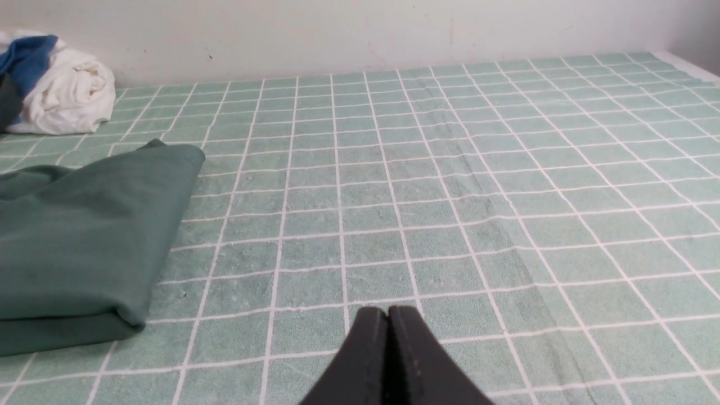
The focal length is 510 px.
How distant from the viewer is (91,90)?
664 mm

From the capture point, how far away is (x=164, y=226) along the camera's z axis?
14.57 inches

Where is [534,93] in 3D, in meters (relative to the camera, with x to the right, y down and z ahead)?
(0.207, -0.150, 0.646)

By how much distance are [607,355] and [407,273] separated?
0.135 metres

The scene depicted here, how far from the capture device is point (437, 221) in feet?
1.369

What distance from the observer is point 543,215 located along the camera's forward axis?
0.417 metres

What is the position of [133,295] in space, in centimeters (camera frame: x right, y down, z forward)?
(-14.4, 5.1, 31.1)

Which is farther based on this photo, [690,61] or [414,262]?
[690,61]

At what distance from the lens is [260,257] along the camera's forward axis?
385 millimetres

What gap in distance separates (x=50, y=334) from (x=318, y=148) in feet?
1.003

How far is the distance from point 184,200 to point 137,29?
16.21 inches

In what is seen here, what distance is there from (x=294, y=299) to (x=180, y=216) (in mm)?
124

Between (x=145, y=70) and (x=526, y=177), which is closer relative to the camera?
(x=526, y=177)

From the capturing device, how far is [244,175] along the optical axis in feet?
1.626

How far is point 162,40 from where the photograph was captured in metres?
0.711

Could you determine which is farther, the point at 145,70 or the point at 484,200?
the point at 145,70

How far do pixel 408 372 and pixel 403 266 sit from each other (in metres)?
0.287

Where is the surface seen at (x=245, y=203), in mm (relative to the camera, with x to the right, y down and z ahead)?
(-111, -7, 452)

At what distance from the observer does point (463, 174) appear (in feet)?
1.579

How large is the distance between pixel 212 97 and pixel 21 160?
234 millimetres

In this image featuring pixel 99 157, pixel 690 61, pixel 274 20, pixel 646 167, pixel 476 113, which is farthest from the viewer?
pixel 690 61

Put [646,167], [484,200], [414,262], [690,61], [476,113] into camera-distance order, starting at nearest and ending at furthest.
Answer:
[414,262] < [484,200] < [646,167] < [476,113] < [690,61]

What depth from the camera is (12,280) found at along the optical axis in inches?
11.79
